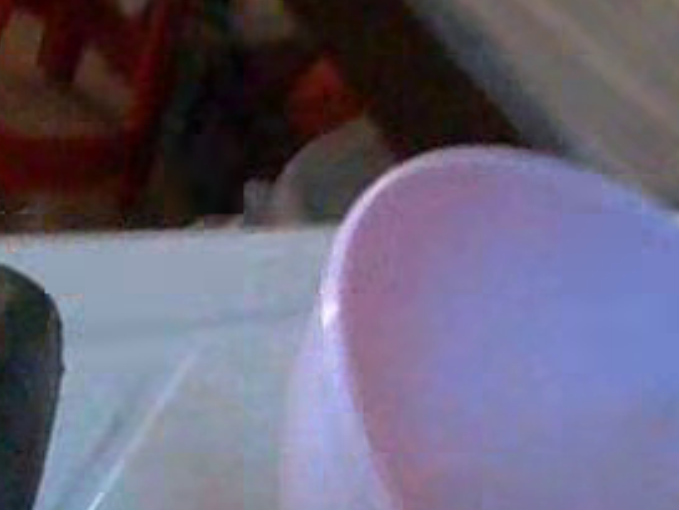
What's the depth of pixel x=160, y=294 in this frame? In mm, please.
Estimated at 211 millimetres.
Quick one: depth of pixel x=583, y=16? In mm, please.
About 478 millimetres from the camera.
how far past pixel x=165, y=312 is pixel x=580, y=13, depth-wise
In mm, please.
About 274 millimetres.
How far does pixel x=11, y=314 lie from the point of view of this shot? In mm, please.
87 millimetres, roughly.
